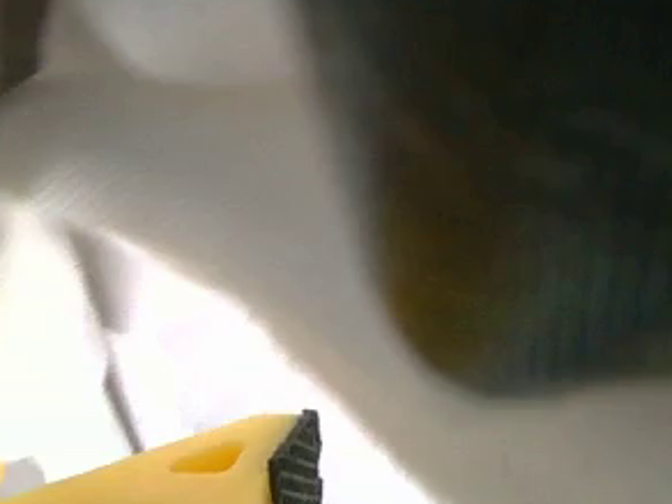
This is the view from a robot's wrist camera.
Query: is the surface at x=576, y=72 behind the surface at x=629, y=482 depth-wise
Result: no
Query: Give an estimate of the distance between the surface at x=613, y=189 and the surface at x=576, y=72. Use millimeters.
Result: 12
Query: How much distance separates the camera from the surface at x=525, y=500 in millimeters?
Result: 121
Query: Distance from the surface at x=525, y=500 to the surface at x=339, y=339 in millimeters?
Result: 32
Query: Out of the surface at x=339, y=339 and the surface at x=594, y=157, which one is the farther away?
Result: surface at x=339, y=339
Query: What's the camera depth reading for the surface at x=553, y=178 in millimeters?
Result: 77
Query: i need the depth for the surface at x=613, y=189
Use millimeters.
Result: 74
